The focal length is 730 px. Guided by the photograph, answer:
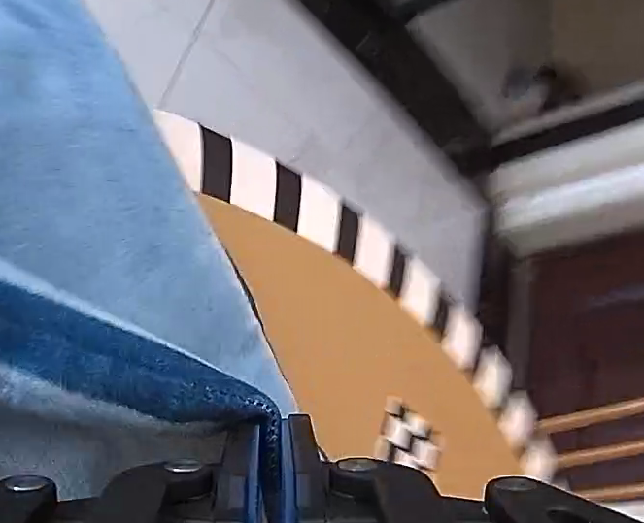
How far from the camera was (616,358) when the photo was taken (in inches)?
74.30

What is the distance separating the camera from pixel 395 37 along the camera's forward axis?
216.2 cm

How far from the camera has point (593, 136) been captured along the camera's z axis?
2116 mm

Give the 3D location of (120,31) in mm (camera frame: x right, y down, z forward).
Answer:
(-404, -472, 1396)

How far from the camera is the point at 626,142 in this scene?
2043mm

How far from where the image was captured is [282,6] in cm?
179.3

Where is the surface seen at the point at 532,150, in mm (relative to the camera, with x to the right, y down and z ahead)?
(662, -344, 2200)

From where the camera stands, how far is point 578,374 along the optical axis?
1921 millimetres

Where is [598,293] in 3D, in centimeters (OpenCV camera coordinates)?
(81.6, 9.2, 203.7)

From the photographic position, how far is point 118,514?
8.3 centimetres

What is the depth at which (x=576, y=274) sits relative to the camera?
212.4 cm

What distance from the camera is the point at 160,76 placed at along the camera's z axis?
1.446 m
